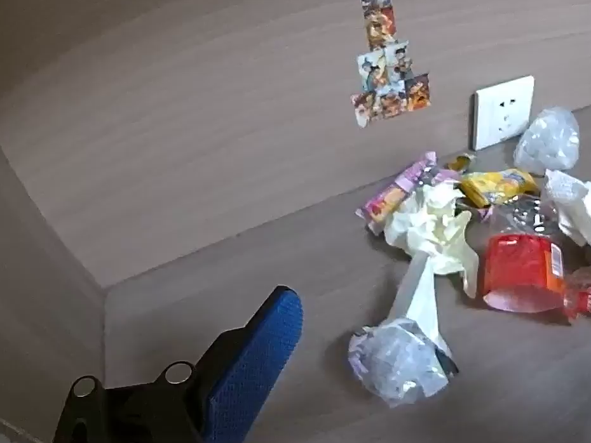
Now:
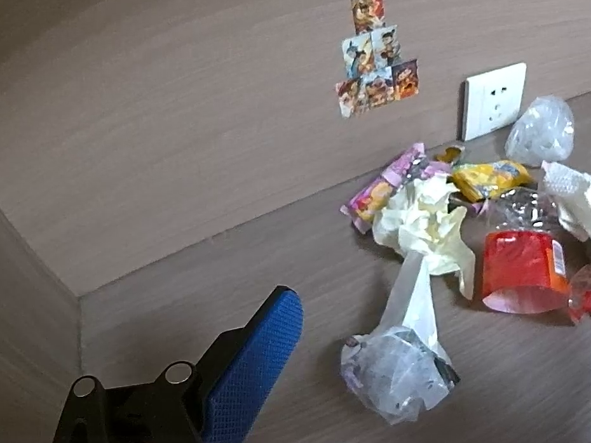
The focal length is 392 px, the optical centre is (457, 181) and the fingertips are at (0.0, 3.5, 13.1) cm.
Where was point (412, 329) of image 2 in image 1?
[415, 321]
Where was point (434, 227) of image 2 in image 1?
[440, 230]
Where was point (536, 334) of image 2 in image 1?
[534, 331]
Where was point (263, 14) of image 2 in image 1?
[283, 32]
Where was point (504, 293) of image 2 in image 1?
[504, 292]
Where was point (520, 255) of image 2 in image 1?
[519, 257]
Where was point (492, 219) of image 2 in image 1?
[495, 223]
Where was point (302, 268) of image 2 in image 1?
[317, 266]
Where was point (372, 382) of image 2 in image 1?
[376, 368]
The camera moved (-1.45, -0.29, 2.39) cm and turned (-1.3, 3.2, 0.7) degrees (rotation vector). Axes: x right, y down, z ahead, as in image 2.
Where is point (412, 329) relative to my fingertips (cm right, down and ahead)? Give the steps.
Same point in image 1: (415, 321)
Lens distortion: small
Corrected for the turn = (415, 321) rotated by (1.3, -3.2, -0.7) degrees = (395, 313)
Disparity in x = 395 − 412 = -17 px
Pixels from centre = 395 − 457 = -62 px
Depth = (focal length × move right − pixels from centre × move ahead) ÷ disparity = (392 × (-1.45) − (-62) × 2.39) ÷ (-17) = (-568.4 − (-148.18)) ÷ (-17) = -420.22 ÷ (-17) = 24.7 cm
Right of the camera ≈ -3.0 cm
Down from the camera ≈ 9.9 cm
From the fingertips = (right, down, depth) − fingertips = (-3.0, 9.9, 24.7) − (0.0, 3.5, 13.1) = (-3.0, 6.4, 11.6) cm
Would closing now pinch that exact spot? no
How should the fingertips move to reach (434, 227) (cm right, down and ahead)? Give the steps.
Same point in image 1: (440, 230)
Lens distortion: small
Corrected for the turn = (440, 230) rotated by (1.3, -3.2, -0.7) degrees = (419, 222)
Disparity in x = 419 − 434 = -15 px
Pixels from centre = 419 − 457 = -38 px
Depth = (focal length × move right − pixels from centre × move ahead) ÷ disparity = (392 × (-1.45) − (-38) × 2.39) ÷ (-15) = (-568.4 − (-90.82)) ÷ (-15) = -477.58 ÷ (-15) = 31.8 cm
Right of the camera = (x − centre x) × depth ÷ focal length = (434 − 457) × 31.8 ÷ 392 = -1.9 cm
Down from the camera = (y − centre y) × depth ÷ focal length = (227 − 181) × 31.8 ÷ 392 = 3.7 cm
From the fingertips = (right, down, depth) − fingertips = (-1.9, 3.7, 31.8) − (0.0, 3.5, 13.1) = (-1.9, 0.2, 18.7) cm
Would closing now pinch that exact spot? no
